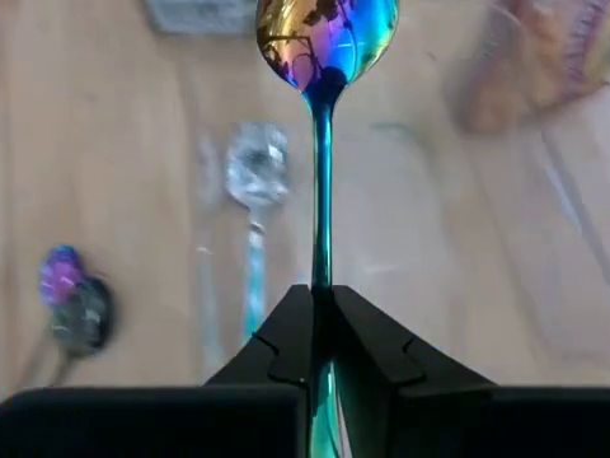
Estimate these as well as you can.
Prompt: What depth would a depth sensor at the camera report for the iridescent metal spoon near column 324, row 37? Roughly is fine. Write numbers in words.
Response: one hundred millimetres

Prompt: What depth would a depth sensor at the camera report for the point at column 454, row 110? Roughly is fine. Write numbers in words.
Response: three hundred twenty-two millimetres

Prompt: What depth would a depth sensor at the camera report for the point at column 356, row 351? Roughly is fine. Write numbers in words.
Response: seventy-five millimetres

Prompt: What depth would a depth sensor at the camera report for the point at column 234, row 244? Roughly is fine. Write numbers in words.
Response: two hundred eighty-two millimetres

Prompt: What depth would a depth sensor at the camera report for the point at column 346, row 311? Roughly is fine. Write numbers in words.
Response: eighty-eight millimetres

